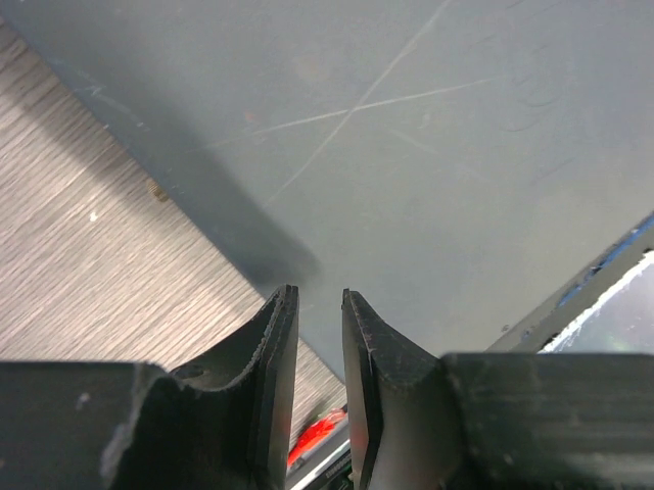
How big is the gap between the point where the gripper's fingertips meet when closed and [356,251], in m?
0.031

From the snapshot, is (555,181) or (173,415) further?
(555,181)

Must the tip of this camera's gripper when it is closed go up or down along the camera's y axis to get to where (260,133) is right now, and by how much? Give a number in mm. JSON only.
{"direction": "up", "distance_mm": 55}

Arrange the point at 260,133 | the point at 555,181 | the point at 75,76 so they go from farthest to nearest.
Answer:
the point at 555,181 > the point at 260,133 > the point at 75,76

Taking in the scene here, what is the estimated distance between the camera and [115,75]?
0.106m

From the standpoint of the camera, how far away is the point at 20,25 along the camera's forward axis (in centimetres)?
9.3

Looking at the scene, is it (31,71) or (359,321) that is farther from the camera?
(31,71)

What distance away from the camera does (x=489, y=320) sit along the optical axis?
0.244 m

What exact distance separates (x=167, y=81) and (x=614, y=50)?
193 millimetres

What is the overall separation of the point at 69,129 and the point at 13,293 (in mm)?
71

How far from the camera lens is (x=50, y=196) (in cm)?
14.8

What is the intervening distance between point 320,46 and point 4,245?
13.6 cm

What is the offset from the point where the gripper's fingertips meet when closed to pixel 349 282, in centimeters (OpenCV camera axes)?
(1.3, -0.3, 2.9)

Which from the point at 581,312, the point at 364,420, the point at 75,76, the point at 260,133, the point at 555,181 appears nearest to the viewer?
the point at 364,420

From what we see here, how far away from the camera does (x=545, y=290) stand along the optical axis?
0.844 ft

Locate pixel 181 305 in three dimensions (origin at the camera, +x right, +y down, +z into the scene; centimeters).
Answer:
(-7.1, 2.8, 19.5)

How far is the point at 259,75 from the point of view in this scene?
0.120 meters

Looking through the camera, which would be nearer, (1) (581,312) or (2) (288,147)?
(2) (288,147)

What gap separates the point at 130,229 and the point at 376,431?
144 mm

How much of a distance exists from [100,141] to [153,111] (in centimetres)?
4.8

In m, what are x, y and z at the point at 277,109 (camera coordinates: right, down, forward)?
(-0.016, -0.044, 0.128)

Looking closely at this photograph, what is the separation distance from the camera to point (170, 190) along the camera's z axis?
0.126m

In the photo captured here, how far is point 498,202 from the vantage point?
0.643ft

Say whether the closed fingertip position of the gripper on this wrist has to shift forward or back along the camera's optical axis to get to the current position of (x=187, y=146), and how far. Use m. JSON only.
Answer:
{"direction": "back", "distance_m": 0.028}

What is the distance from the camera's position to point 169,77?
111mm

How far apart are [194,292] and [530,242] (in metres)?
0.183

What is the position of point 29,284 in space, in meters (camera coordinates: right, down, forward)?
(-0.120, 0.015, 0.159)
